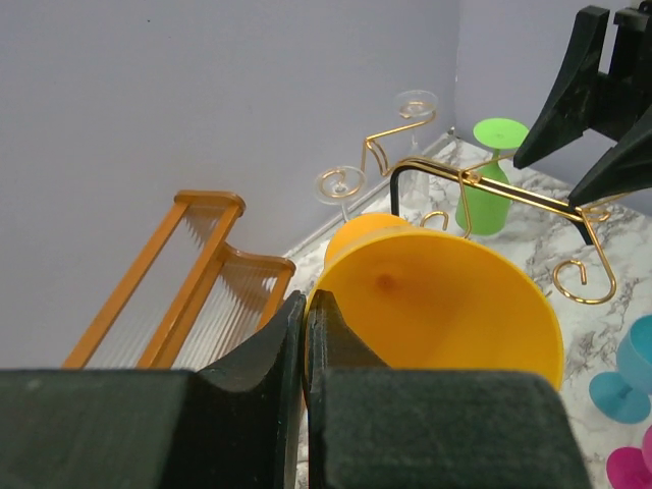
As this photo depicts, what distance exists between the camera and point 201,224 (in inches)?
22.81

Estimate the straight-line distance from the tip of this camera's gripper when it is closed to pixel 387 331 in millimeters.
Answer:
45

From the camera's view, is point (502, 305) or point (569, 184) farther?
point (569, 184)

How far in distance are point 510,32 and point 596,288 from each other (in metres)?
0.533

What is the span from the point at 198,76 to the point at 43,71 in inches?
7.32

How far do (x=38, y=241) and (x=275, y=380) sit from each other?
0.604 m

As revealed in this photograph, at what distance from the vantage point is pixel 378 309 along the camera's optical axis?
0.174m

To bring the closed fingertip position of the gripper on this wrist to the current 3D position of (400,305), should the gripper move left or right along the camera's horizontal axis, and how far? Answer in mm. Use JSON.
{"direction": "right", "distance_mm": 38}

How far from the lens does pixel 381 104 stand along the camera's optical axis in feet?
2.760

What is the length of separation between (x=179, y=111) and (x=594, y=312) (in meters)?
0.731

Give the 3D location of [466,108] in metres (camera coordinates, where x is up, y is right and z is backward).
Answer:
(0.357, 0.344, -1.003)

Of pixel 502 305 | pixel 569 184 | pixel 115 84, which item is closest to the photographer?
pixel 502 305

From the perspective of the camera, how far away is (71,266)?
582mm

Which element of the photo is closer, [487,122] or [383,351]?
[383,351]

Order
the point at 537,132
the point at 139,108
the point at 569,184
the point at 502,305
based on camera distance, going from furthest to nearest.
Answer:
the point at 569,184 → the point at 139,108 → the point at 537,132 → the point at 502,305

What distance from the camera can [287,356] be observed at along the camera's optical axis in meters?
0.088

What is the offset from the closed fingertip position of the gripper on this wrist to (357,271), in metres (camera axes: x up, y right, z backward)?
(0.010, 0.018, -0.015)

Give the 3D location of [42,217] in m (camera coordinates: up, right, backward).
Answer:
(0.043, -0.380, -0.523)

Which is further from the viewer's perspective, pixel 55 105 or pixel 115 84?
pixel 115 84

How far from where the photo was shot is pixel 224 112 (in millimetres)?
621

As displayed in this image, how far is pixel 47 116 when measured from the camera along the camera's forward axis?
47.1 centimetres

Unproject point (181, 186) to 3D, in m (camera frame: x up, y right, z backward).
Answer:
(0.100, -0.236, -0.635)

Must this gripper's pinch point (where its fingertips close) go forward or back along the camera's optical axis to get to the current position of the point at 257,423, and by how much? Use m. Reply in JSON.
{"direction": "back", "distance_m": 0.101}

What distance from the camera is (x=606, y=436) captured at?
54.3cm

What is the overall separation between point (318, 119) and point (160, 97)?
0.297m

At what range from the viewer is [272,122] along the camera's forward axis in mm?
687

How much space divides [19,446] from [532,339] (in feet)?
0.440
